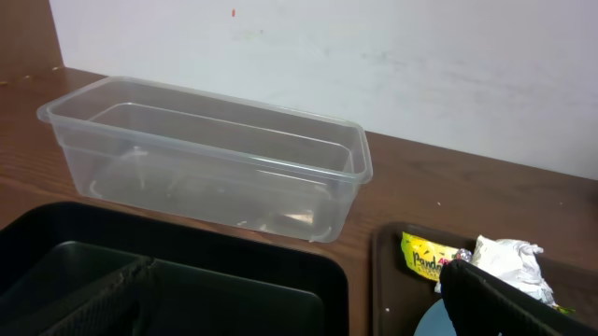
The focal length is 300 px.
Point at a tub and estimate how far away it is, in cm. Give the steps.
Location: (206, 168)
Opposite edges: (52, 126), (359, 186)
Apparent size = sqrt((359 - 52)^2 + (186 - 126)^2) = 313 px
Physical size: about 28.7 cm
Distance = focal length * physical size / apparent size = 300 * 28.7 / 313 = 27.5 cm
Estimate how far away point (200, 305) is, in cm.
24.6
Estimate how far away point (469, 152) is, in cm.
61.5
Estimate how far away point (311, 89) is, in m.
0.583
